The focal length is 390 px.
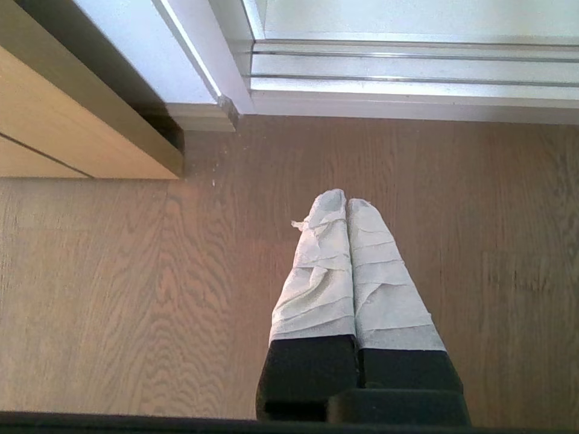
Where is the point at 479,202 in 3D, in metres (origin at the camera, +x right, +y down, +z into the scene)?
(0.299, -0.022, 0.600)

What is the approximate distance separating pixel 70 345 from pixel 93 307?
66 millimetres

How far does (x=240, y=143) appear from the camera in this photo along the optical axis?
0.66 metres

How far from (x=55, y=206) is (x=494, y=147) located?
722mm

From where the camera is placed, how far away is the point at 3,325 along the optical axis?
637 millimetres

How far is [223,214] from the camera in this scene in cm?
63.3

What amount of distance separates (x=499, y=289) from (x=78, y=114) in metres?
0.60

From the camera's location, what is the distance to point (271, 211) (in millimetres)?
629

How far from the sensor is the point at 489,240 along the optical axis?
588 mm

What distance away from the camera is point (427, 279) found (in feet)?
1.92

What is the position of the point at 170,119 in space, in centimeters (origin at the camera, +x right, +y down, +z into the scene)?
(-18.8, -15.6, 63.9)

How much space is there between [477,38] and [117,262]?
2.152 ft

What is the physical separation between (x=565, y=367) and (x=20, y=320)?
0.83 m

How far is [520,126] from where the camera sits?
0.62m

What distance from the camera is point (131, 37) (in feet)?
1.48

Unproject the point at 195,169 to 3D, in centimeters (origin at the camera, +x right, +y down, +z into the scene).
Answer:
(-15.1, -7.7, 65.2)

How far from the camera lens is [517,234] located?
0.58 m

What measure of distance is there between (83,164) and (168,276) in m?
0.20
